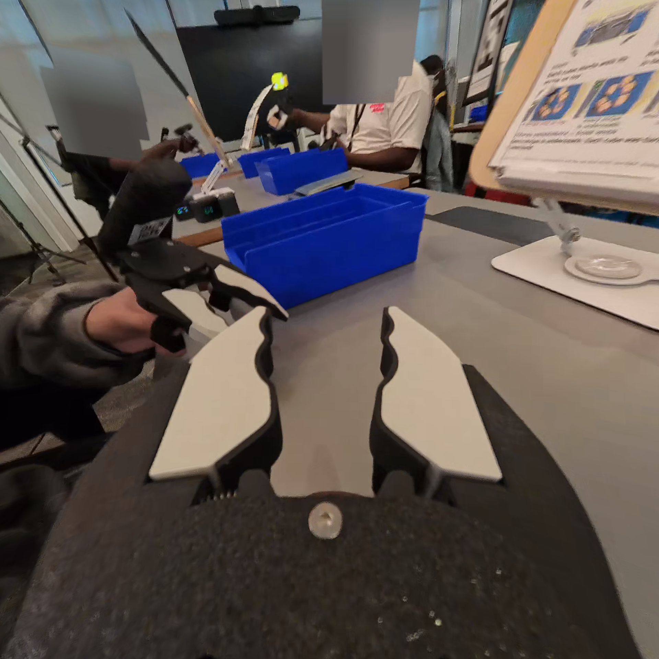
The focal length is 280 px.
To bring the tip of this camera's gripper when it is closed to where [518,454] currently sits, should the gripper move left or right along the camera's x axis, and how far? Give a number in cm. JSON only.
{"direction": "right", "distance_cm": 4.5}

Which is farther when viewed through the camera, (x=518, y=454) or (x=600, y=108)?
(x=600, y=108)

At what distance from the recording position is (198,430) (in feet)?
0.227

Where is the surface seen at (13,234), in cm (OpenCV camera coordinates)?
(-403.5, -120.6, 352.7)

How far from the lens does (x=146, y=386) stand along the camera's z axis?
140.4 centimetres

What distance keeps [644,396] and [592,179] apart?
0.635 feet

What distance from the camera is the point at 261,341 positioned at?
10.0cm

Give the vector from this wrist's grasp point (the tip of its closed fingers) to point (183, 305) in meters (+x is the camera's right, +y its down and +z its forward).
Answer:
(-0.125, -0.011, 0.094)

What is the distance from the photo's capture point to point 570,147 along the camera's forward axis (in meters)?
0.281

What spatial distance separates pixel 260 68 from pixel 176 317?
4106 mm

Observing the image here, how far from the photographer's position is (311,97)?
3.374m

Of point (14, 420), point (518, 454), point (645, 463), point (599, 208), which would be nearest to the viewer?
point (518, 454)

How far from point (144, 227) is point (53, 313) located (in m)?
0.158

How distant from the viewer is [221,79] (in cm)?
299.5

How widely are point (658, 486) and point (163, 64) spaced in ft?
4.762

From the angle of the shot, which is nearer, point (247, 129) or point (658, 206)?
point (658, 206)

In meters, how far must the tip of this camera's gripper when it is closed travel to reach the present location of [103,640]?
0.122

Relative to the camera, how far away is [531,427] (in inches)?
8.50

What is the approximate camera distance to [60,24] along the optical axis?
3208mm

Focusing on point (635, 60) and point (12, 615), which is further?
point (635, 60)

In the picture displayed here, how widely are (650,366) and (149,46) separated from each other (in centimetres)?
144.1

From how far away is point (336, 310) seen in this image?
39.0cm

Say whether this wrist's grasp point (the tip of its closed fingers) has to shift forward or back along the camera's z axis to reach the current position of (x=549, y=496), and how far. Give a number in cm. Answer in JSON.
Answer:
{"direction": "back", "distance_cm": 8.7}

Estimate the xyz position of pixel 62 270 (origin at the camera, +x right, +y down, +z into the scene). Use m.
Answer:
(-3.156, -0.696, 3.269)

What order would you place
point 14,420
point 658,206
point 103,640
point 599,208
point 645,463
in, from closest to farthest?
1. point 103,640
2. point 645,463
3. point 658,206
4. point 14,420
5. point 599,208

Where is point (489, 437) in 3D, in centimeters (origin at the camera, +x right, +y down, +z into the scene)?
(4.0, 2.7, 6.8)

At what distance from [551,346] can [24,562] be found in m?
0.506
